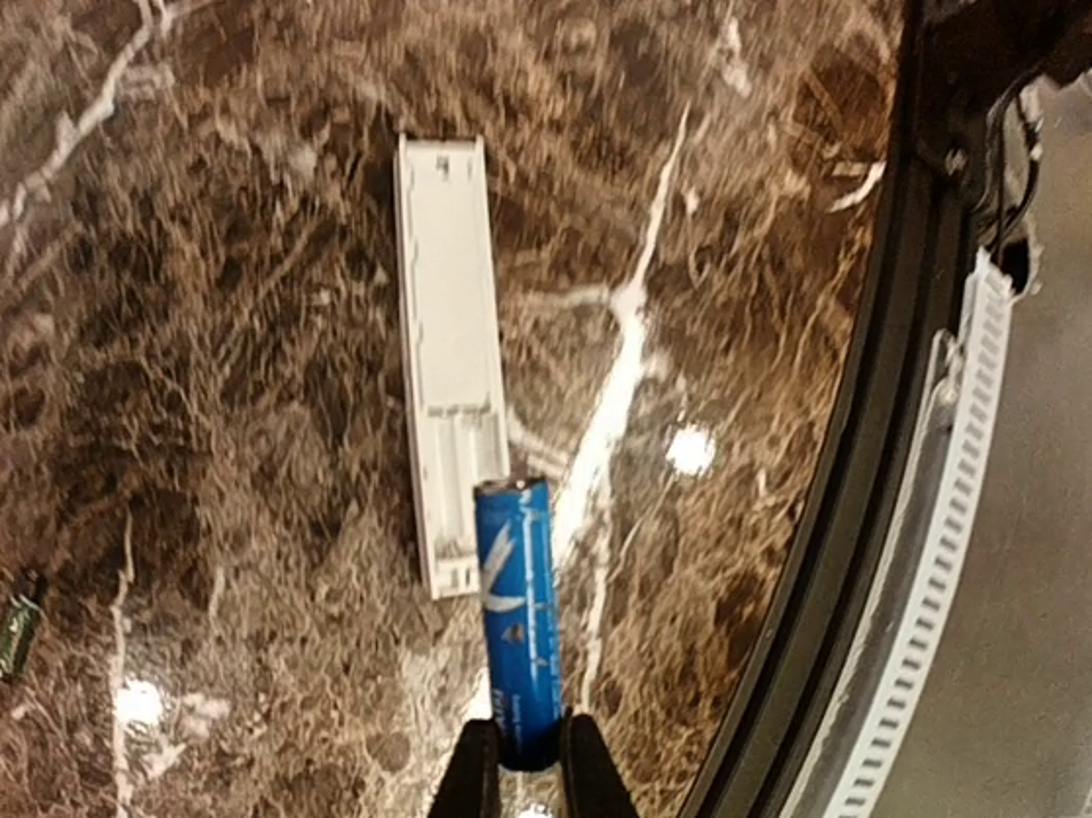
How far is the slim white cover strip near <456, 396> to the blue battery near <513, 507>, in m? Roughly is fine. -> 0.13 metres
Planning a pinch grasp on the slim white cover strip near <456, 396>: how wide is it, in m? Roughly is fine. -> 0.03 metres
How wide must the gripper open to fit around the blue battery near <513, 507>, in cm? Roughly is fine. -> 1 centimetre
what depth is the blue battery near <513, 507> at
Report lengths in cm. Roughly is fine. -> 8 centimetres
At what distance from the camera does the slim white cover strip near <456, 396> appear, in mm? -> 210 millimetres
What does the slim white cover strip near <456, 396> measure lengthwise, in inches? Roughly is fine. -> 6 inches
